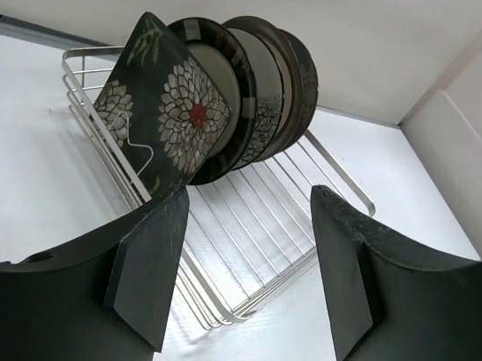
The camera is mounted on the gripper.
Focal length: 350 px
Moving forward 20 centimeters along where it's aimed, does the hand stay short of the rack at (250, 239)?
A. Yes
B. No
B
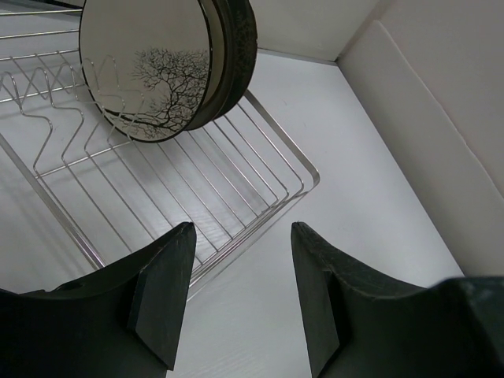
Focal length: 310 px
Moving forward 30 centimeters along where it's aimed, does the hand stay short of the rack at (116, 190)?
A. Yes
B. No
B
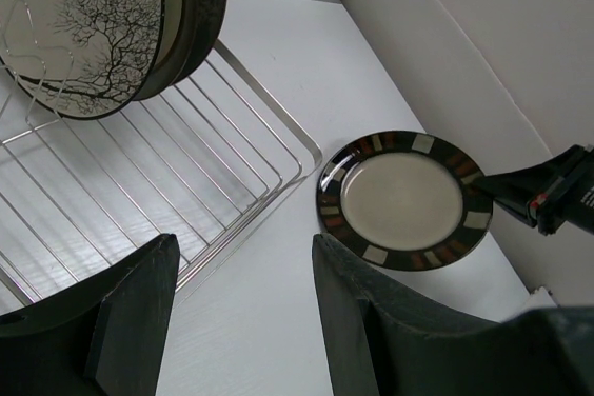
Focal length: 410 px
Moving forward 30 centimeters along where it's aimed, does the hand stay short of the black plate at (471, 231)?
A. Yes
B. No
B
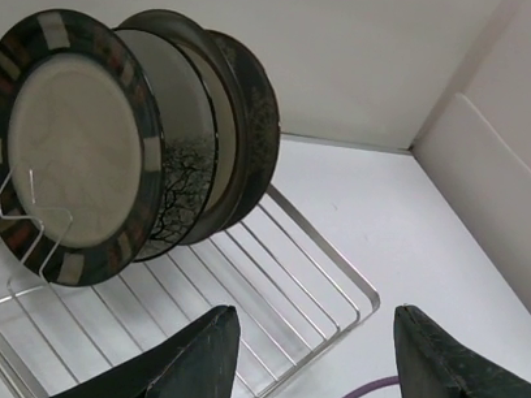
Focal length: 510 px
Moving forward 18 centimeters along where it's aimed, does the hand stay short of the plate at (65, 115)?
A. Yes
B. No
A
